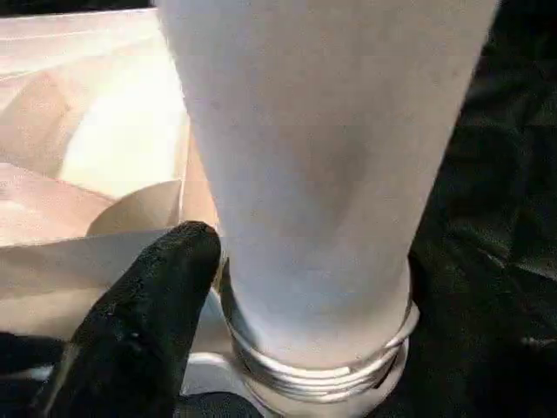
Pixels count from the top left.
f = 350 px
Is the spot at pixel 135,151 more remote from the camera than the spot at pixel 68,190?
Yep.

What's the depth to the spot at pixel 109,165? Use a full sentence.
The range from the camera to the spot at pixel 109,165 is 0.246 metres.

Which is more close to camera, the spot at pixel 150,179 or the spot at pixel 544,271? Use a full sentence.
Of the two, the spot at pixel 150,179 and the spot at pixel 544,271, the one nearest the camera is the spot at pixel 544,271.

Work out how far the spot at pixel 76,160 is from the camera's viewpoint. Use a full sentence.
The depth of the spot at pixel 76,160 is 0.251 metres.

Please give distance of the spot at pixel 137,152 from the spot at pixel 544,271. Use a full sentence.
The segment joining the spot at pixel 137,152 and the spot at pixel 544,271 has a length of 0.269 metres.

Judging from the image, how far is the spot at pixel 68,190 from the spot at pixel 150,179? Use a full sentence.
As the crow flies, the spot at pixel 68,190 to the spot at pixel 150,179 is 0.049 metres.

